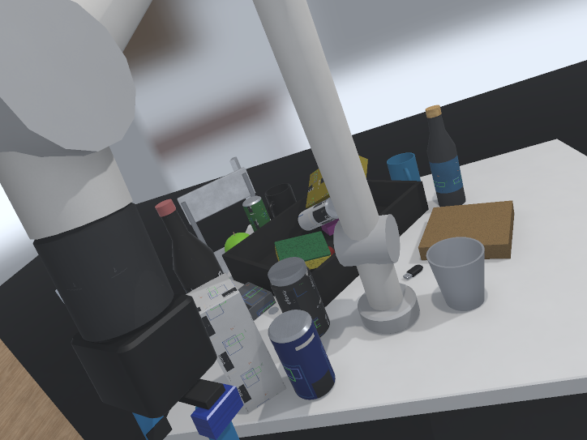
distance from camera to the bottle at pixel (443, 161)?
Roughly 90.0 centimetres.
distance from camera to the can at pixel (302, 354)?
Roughly 55.9 centimetres.
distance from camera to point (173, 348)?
Roughly 23.7 centimetres.
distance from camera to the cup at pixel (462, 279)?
Roughly 61.6 centimetres.
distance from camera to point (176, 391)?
Roughly 23.6 centimetres.
